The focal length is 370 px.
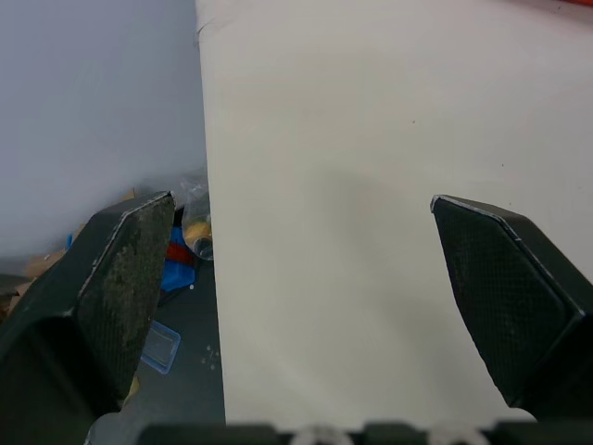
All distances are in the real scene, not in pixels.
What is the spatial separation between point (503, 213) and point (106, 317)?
0.079 m

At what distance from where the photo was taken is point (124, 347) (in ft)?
0.226

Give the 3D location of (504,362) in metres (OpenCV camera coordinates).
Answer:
(0.040, 0.027, 0.070)

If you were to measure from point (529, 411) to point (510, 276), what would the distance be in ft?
0.080

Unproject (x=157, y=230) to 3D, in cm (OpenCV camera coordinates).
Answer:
(-3.3, 0.2, 8.6)

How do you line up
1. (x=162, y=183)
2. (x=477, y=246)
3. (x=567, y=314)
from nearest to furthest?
(x=567, y=314) < (x=477, y=246) < (x=162, y=183)

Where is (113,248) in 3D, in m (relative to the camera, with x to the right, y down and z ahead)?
(-0.033, 0.005, 0.065)

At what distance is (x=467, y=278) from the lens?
0.083 metres

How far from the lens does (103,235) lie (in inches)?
2.62

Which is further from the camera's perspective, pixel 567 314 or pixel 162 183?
pixel 162 183

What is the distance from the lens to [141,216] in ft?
0.250

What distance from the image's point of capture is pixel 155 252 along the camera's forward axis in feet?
0.277

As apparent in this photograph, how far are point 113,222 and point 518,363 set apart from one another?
8.0cm

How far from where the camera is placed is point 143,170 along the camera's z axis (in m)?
0.834

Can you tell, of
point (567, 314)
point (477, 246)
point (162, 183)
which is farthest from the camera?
point (162, 183)

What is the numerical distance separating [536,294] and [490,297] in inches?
0.49

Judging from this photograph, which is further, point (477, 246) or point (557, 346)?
point (477, 246)

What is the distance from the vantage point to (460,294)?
87 millimetres

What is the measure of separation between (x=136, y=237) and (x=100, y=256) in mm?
12

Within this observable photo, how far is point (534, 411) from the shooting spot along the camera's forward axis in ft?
0.213

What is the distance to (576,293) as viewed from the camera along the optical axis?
0.189 ft
